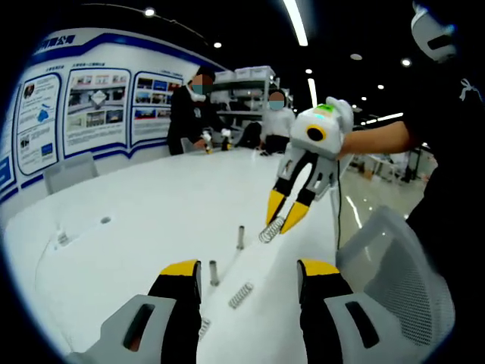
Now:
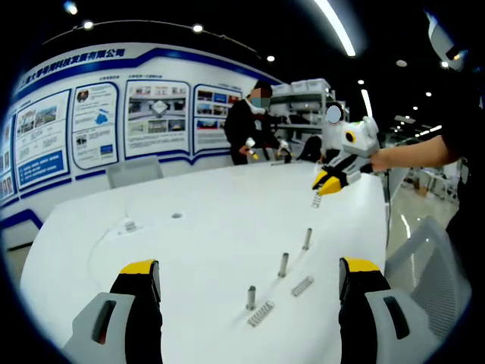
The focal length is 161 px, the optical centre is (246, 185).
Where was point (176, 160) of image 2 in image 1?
[113, 154]
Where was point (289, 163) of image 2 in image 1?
[227, 150]
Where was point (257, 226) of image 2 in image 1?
[187, 225]
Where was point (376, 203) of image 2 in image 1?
hidden
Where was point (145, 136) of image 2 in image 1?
[83, 130]
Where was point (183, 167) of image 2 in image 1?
[120, 162]
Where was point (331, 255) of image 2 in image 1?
[273, 254]
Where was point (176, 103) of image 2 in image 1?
[116, 92]
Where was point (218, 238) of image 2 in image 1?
[146, 243]
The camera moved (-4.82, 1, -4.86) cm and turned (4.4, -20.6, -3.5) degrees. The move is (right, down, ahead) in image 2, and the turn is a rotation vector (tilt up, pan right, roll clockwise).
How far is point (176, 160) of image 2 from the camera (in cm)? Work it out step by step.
In image 1: (113, 154)
Lens distortion: too large to triangulate
Depth by eye ≈ 212.9 cm
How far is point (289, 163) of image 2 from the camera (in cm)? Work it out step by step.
In image 1: (227, 150)
Lens distortion: small
Corrected for the turn = (227, 150) rotated by (-4.4, 20.6, 3.5) degrees = (287, 163)
Shift in x = 287 − 289 = -2 px, too small to triangulate
Depth by eye ≈ 161.3 cm
